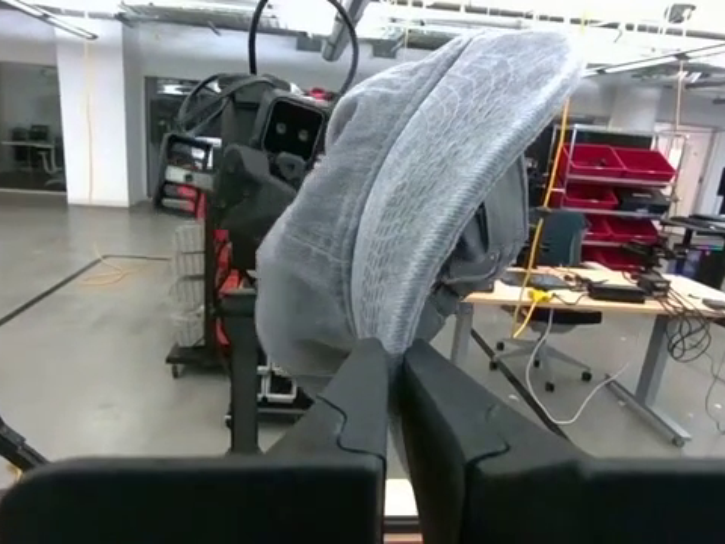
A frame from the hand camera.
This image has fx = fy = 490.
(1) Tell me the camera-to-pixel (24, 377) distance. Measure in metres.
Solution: 2.66
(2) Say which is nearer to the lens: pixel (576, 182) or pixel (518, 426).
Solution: pixel (518, 426)
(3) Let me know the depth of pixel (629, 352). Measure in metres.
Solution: 3.76
